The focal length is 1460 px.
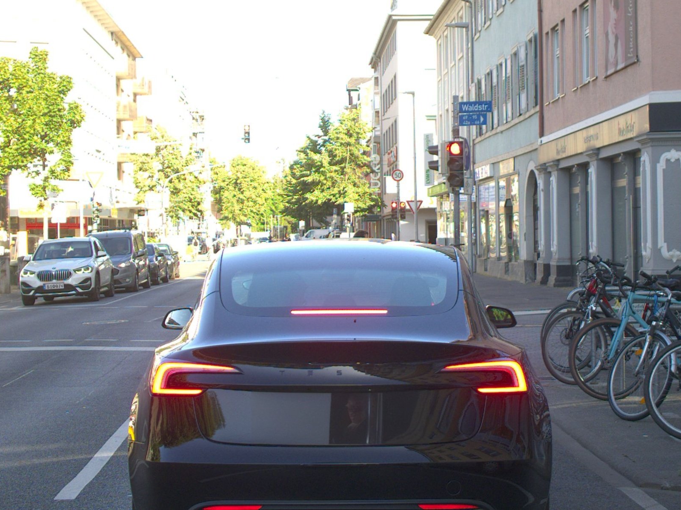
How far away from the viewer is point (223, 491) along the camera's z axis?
18.7 ft

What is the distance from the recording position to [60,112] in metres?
51.9

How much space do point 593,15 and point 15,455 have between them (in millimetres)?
26506

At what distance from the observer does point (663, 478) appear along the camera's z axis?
350 inches

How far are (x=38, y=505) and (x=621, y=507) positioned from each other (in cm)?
324

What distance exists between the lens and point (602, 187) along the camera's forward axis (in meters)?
32.7

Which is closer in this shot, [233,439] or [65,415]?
[233,439]

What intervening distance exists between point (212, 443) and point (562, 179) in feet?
112

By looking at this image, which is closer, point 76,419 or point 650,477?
point 650,477

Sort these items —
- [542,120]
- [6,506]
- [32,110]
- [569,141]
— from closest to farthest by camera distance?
[6,506] → [569,141] → [542,120] → [32,110]

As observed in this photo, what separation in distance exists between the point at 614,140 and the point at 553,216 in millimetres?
8242

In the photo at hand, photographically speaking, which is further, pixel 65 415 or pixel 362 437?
pixel 65 415

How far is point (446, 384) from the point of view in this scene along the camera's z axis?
5642 millimetres

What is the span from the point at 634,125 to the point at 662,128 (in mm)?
2506

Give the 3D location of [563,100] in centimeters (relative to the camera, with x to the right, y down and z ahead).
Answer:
(594, -410, 3887)

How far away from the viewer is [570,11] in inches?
1460

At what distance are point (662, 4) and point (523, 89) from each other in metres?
17.8

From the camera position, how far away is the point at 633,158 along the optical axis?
30.1 metres

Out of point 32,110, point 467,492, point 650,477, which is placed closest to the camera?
point 467,492

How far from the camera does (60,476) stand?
9037 millimetres

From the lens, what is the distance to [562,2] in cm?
3820

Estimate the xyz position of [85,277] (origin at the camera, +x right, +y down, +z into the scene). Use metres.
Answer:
(-6.03, 0.52, 34.45)

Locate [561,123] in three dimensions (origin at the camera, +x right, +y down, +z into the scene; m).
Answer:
(5.85, -3.46, 38.70)
